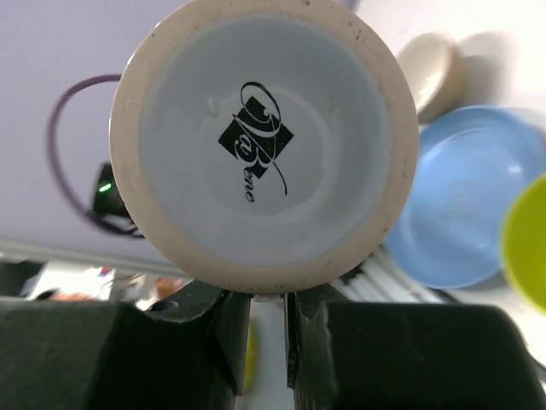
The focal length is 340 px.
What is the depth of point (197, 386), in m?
0.060
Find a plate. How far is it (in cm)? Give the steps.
Pixel: (480, 155)
Edge pixels: (423, 283), (501, 110)
Size in the image = √((501 − 423)² + (283 − 110)²) = 190 px
Actual size ≈ 19.0 cm
Distance = focal length × actual size ÷ size in the image = 340 × 19.0 ÷ 190 = 34.0 cm
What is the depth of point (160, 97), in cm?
7.5
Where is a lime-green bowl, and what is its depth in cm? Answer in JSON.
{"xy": [524, 232], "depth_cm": 25.8}
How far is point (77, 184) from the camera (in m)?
0.702
